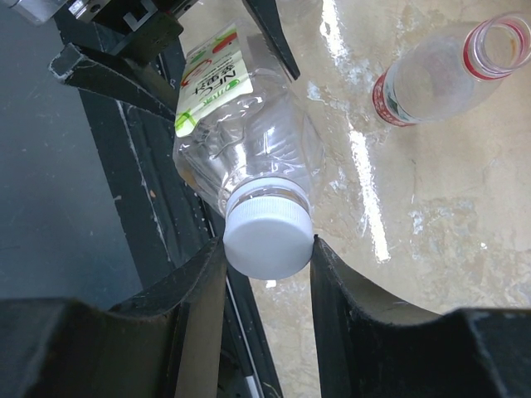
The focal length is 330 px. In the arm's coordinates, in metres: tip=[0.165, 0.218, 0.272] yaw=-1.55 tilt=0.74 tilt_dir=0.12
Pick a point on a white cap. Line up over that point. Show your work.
White cap: pixel (267, 236)
Where the gripper would land: (268, 243)
Error right in the picture: about 0.001 m
Error up in the picture: about 0.007 m
Picture right, in the arm's axes = (cos(yaw), sin(yaw)) = (cos(-1.55), sin(-1.55)) = (0.021, -1.000)
Picture up, in the arm's axes = (-sin(yaw), cos(yaw)) = (1.000, 0.021)
Move = error right * picture right + error up * picture up = 0.001 * (0.021, -1.000) + 0.007 * (1.000, 0.021) = (0.007, -0.001) m
New position = tip + move = (0.165, 0.218) + (0.007, -0.001) = (0.172, 0.217) m
Length of the move = sqrt(0.007^2 + (-0.001)^2) = 0.007 m
Lined up already (within 0.02 m)? 0.007 < 0.02, so yes
